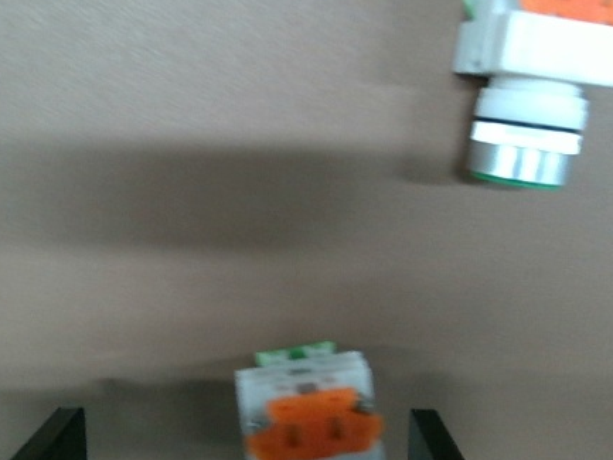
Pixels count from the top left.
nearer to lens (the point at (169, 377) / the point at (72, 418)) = The point at (72, 418).
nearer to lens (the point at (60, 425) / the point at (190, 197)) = The point at (60, 425).
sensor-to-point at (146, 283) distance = 6.4 inches.
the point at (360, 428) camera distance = 6.3 inches.
